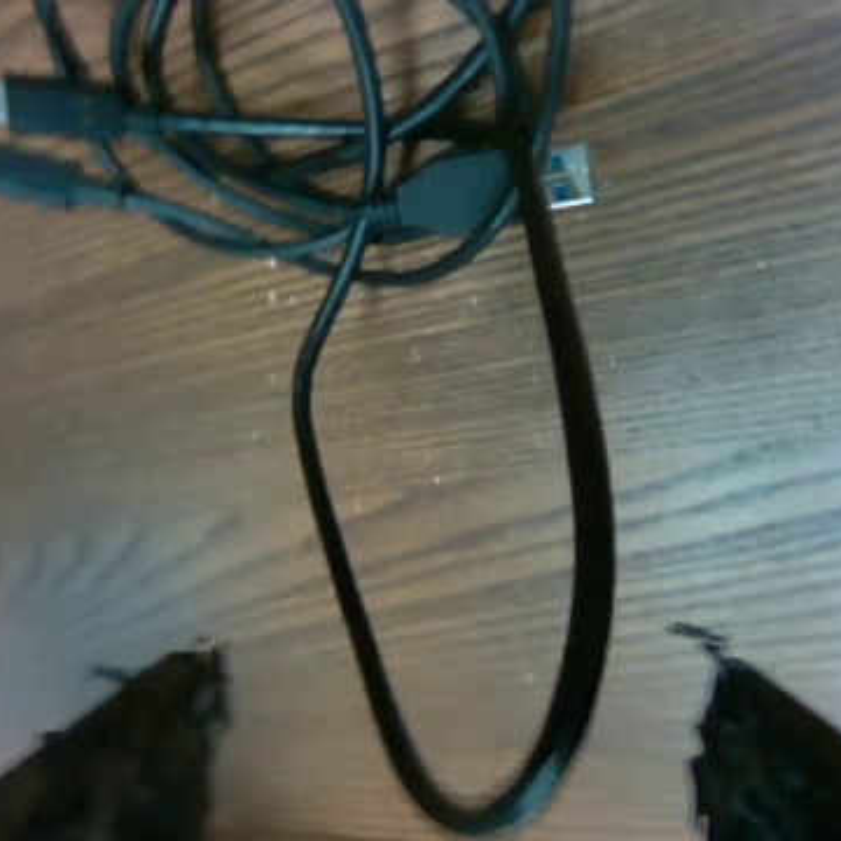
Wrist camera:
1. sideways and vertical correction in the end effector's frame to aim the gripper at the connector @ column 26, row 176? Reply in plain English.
To line the gripper up with the connector @ column 26, row 176 in its own frame, it should move 10.4 centimeters left and 4.9 centimeters up.
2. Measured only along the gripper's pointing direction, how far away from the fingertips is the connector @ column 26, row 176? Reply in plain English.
The forward offset of the connector @ column 26, row 176 from the gripper's fingertips along the gripper's axis is 11.1 centimeters.
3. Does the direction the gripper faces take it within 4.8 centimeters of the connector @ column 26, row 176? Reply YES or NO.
NO
